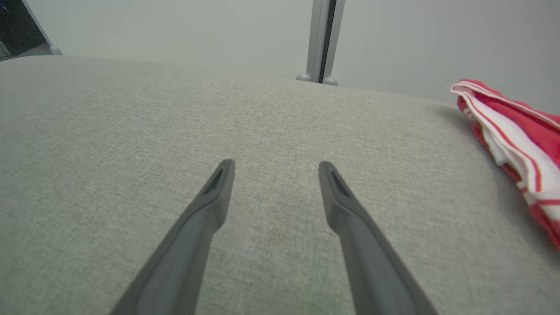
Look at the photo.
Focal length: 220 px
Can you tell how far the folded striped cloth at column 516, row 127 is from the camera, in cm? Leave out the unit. 16.9
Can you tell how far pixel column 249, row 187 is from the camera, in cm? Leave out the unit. 14.5
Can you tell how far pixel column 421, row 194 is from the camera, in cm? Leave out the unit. 14.4
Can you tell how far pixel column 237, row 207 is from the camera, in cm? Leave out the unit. 13.3
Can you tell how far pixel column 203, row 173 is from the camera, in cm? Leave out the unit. 15.2
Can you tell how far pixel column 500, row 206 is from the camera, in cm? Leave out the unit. 13.8
